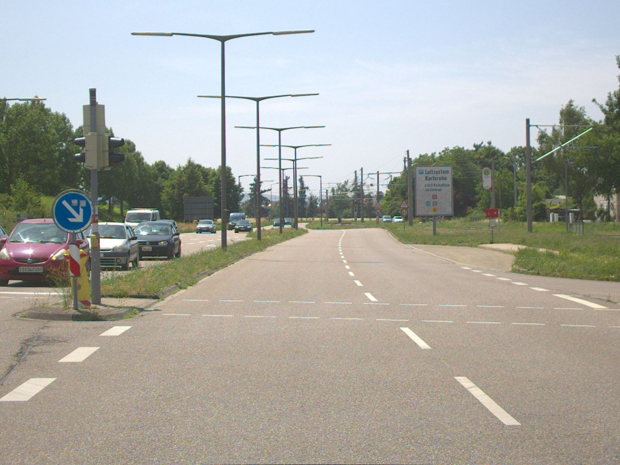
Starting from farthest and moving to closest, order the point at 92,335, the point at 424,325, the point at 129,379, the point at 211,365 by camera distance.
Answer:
the point at 424,325 > the point at 92,335 > the point at 211,365 > the point at 129,379

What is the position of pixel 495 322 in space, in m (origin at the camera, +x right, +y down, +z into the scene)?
(2.76, 1.33, 19.80)

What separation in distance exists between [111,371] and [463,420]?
4367 mm

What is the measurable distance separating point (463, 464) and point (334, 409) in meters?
2.42

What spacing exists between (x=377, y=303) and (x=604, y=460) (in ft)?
49.8

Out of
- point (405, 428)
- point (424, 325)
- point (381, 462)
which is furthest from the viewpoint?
point (424, 325)

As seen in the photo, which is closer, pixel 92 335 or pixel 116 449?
pixel 116 449

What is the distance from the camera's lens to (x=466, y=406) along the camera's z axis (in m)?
10.8

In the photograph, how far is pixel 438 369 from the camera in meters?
13.5

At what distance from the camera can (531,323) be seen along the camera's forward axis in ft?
64.5

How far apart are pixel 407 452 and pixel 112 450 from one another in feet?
6.36

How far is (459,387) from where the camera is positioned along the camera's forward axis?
1193 centimetres

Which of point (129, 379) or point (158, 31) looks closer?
point (129, 379)

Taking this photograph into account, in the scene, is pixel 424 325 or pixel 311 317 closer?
pixel 424 325

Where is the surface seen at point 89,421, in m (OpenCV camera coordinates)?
(-1.65, 1.40, 9.96)

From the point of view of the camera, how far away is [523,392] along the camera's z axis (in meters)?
11.7

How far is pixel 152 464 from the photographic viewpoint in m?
8.21

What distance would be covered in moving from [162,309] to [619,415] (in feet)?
40.6

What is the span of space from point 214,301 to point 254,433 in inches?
581

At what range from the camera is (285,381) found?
12.2 m

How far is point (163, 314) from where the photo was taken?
2077cm

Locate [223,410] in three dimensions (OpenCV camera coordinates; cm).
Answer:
(-69, 140, 1056)

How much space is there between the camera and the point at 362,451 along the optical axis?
8764mm
